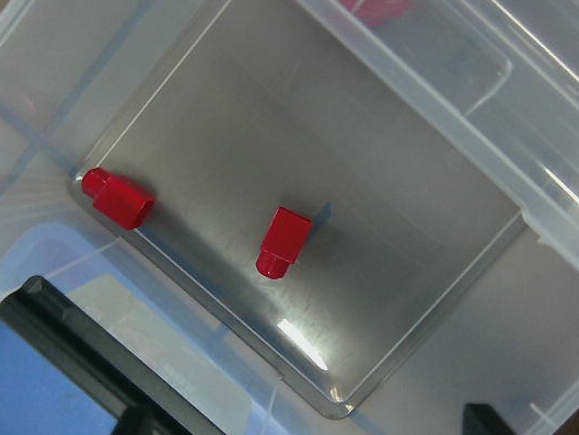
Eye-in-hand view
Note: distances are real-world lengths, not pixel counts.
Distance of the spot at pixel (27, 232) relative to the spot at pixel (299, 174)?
21.8 centimeters

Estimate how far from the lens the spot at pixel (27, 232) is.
35.2 centimeters

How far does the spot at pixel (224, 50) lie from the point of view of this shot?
43.3 centimeters

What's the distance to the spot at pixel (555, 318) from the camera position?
44.2 centimeters

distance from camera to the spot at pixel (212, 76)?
43.5 centimeters

